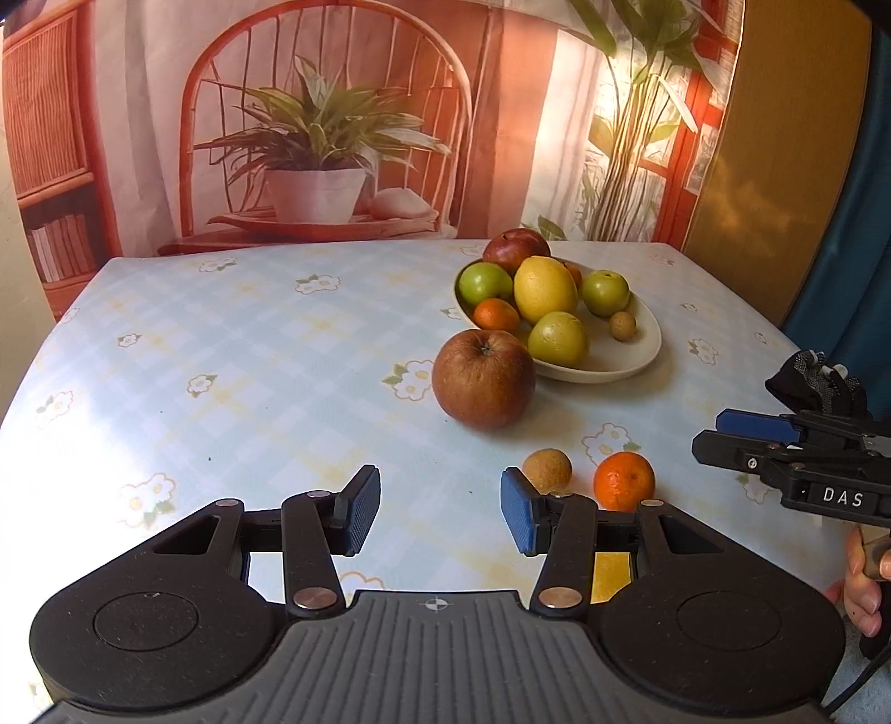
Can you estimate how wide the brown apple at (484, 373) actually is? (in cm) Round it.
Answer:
6 centimetres
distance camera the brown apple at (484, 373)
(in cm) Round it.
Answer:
24 centimetres
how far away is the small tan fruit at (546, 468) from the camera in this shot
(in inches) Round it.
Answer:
9 inches
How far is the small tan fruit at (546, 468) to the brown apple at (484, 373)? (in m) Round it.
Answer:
0.07 metres
